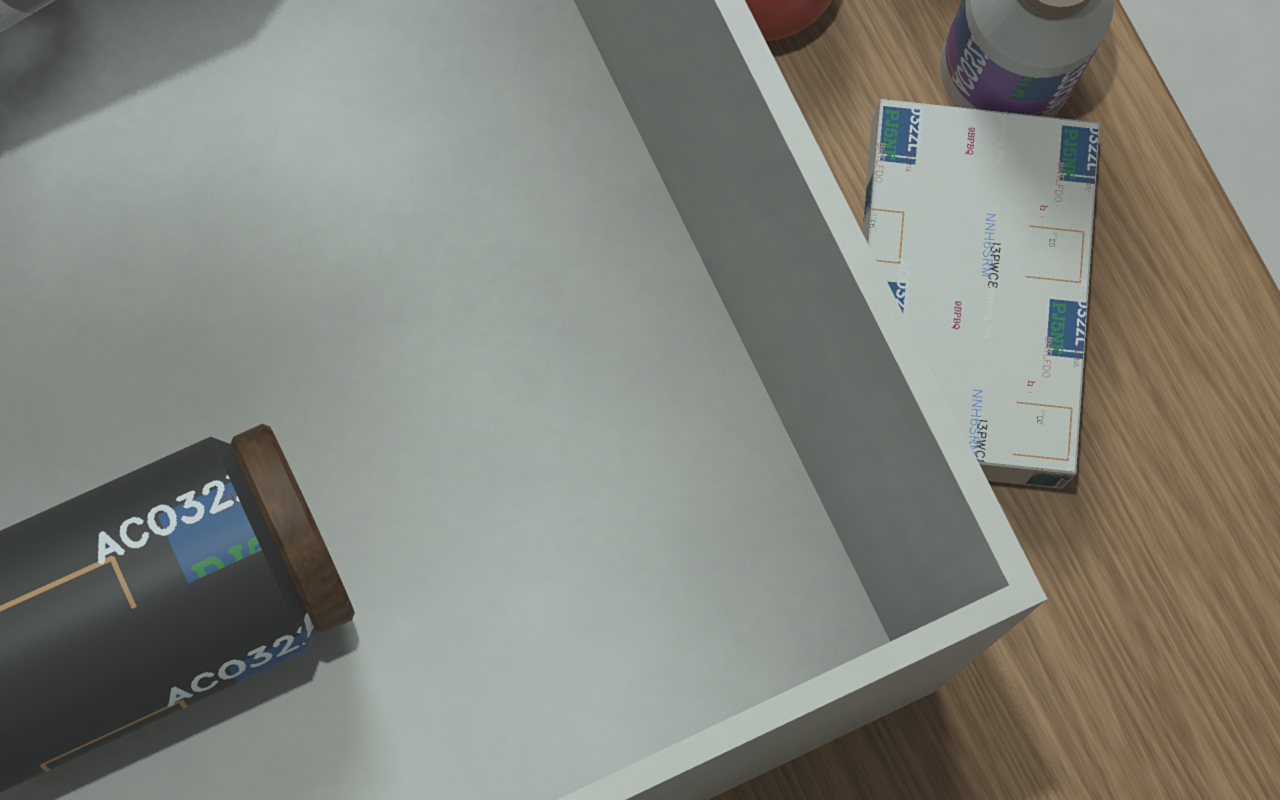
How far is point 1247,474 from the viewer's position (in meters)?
1.09

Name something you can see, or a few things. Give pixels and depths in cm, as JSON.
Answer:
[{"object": "box", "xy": [991, 270], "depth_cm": 107.1}]

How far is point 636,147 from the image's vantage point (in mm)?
1102

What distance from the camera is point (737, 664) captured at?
3.485 feet

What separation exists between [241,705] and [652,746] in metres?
0.15

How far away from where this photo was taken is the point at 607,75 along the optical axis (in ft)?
3.63

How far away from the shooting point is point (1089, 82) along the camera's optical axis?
111.9cm

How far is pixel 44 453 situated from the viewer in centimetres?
106.7

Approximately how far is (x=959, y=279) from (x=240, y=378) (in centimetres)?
26.4

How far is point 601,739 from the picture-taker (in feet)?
3.46

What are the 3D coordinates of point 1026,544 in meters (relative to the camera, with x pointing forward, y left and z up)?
(1.080, -0.141, -0.053)

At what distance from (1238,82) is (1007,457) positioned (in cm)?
87.2

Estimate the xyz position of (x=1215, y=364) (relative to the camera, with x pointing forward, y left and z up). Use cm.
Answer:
(109.8, -21.4, 1.3)

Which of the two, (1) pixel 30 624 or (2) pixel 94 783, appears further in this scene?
(2) pixel 94 783

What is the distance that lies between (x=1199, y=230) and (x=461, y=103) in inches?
11.04

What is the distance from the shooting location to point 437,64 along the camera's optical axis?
43.54 inches

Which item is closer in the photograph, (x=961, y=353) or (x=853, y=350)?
(x=853, y=350)
